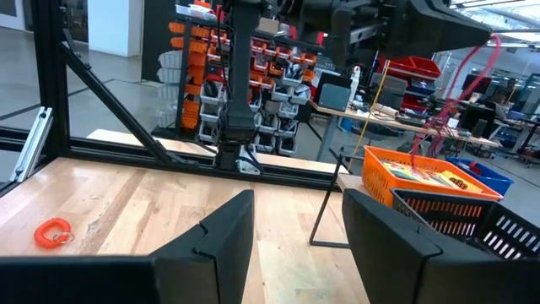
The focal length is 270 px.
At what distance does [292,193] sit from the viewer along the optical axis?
0.658 metres

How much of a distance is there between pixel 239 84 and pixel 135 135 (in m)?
0.249

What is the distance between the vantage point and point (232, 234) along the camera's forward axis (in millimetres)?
70

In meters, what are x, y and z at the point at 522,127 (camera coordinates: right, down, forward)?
(4.153, -0.444, 4.480)

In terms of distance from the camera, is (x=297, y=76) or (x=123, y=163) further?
(x=297, y=76)

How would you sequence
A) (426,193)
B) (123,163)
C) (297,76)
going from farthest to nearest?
(297,76), (123,163), (426,193)

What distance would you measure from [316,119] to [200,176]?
397.3cm

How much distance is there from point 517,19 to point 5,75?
7.297 metres

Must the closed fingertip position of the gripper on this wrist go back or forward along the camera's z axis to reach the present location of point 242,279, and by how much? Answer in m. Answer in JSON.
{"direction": "back", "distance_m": 0.025}

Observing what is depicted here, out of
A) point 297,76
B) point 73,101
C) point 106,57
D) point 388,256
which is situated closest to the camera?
point 388,256

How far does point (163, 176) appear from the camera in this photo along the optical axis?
60.0 centimetres

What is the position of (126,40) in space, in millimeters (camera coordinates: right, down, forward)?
(-2546, -1989, 4780)

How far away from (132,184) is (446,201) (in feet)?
1.764

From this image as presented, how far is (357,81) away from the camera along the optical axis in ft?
7.747

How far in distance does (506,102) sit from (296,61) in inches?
174.83

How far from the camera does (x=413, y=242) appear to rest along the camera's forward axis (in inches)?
2.50

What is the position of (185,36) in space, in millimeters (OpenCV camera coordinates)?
(-752, -1022, 2374)

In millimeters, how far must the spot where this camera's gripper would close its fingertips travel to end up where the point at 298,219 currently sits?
473

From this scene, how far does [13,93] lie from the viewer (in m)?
2.924

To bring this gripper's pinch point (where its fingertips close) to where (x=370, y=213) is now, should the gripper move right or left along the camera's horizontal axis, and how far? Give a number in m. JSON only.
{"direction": "right", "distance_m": 0.019}

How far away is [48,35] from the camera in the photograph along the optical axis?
48.5 cm

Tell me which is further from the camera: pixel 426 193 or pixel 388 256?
pixel 426 193

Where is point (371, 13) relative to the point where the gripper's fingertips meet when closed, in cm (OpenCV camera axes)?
(8.3, -14.9, 14.4)

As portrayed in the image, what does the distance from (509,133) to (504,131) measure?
8.8 centimetres

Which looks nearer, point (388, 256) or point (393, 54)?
point (388, 256)

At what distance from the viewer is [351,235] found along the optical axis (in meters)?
0.095

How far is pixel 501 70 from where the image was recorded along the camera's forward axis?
4575mm
